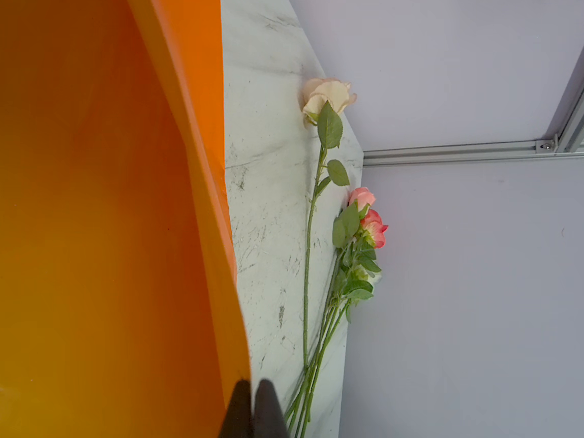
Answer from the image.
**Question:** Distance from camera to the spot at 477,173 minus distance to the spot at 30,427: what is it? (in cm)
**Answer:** 64.0

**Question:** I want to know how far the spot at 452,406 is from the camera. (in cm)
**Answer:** 72.5

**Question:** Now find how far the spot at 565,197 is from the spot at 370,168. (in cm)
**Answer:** 38.7

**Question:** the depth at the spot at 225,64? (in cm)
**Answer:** 32.6

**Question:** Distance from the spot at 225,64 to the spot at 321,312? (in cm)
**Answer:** 42.7

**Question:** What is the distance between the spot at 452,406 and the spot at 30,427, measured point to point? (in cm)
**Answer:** 75.2

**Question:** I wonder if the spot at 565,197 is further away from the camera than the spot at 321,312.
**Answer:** yes

